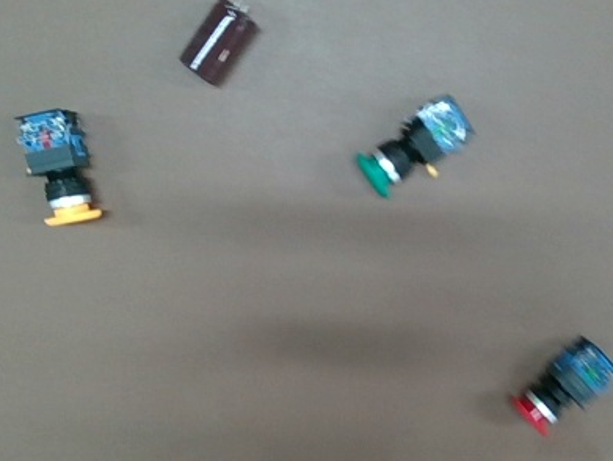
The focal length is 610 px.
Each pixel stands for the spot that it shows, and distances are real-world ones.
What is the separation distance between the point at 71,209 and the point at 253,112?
0.483 ft

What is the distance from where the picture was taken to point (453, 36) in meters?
0.433

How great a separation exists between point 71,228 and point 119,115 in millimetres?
95

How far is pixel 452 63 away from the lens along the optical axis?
43.6 centimetres

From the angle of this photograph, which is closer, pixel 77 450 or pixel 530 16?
pixel 530 16

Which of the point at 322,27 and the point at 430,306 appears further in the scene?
the point at 430,306

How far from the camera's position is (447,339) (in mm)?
472

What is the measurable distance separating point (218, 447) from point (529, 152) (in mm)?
342

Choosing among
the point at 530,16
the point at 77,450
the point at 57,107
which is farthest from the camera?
the point at 77,450

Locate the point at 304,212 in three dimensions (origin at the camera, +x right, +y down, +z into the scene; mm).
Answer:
(-1, -13, 461)

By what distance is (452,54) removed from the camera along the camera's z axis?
43.5 centimetres

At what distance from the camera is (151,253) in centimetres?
47.4

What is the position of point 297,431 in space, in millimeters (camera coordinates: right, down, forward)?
(-8, 168, 494)

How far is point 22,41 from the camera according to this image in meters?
0.452

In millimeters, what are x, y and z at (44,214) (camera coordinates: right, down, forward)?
(-199, -12, 474)

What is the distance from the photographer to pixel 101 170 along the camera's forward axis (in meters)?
0.465

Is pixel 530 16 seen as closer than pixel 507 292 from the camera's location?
Yes

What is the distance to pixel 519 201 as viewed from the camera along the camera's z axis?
0.450m

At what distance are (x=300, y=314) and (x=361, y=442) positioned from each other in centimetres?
12.3

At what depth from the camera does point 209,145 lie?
45.7 centimetres

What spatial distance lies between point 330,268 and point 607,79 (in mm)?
243

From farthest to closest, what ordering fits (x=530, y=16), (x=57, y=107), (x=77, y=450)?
(x=77, y=450), (x=57, y=107), (x=530, y=16)

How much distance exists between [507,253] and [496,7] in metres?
0.175
